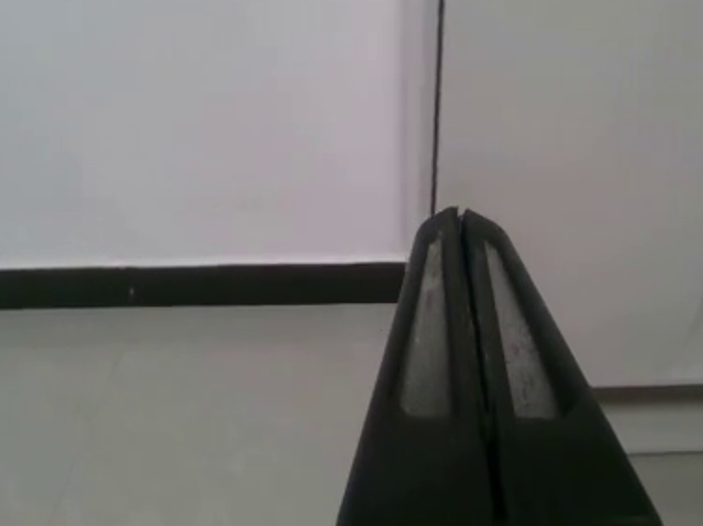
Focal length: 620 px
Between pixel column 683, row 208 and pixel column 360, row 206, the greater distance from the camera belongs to pixel column 360, row 206.
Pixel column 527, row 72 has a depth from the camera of 33.0 centimeters.
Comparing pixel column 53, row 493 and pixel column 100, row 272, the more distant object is pixel column 100, row 272.
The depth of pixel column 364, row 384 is 66.6 centimeters.
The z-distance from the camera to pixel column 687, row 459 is 60.2 centimeters.
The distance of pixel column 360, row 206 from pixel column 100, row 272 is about 30.7 centimeters.
